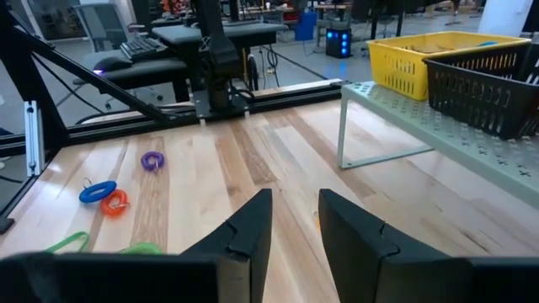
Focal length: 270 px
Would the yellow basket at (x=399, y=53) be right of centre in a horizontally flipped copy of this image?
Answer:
no
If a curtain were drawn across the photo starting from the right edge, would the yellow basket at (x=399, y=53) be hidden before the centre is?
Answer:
yes
